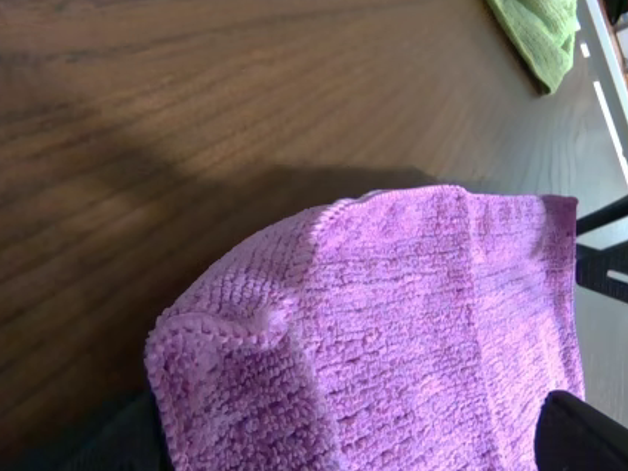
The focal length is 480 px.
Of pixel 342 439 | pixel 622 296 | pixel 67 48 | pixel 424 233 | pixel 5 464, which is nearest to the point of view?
pixel 5 464

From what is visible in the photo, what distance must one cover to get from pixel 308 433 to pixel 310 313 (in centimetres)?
3.9

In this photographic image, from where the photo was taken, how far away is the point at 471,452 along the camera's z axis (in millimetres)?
182

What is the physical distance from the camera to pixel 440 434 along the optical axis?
170mm

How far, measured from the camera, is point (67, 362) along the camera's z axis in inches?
3.70

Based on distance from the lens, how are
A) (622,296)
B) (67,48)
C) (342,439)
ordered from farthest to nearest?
(622,296) > (342,439) > (67,48)

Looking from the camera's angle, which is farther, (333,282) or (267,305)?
(333,282)

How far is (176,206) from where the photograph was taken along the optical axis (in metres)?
0.120

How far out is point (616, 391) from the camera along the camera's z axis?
15.34 inches

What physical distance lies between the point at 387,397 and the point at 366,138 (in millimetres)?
98

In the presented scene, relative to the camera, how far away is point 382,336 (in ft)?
0.523

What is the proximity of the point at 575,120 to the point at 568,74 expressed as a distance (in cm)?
6.7

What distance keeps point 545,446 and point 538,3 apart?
0.416m

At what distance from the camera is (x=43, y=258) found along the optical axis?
95 millimetres

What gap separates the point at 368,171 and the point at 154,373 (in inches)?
4.60

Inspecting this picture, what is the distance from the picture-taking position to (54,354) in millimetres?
92

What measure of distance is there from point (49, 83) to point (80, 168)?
1.9 centimetres

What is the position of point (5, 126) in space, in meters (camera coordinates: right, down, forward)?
(-0.059, -0.021, 0.096)

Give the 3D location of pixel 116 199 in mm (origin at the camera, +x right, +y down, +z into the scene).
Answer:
(-43, -8, 109)

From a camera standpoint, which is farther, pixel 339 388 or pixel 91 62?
pixel 339 388

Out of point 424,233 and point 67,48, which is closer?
point 67,48

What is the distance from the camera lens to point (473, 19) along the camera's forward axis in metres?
0.323

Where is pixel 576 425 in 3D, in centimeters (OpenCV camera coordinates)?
(4.4, 3.2, 7.7)
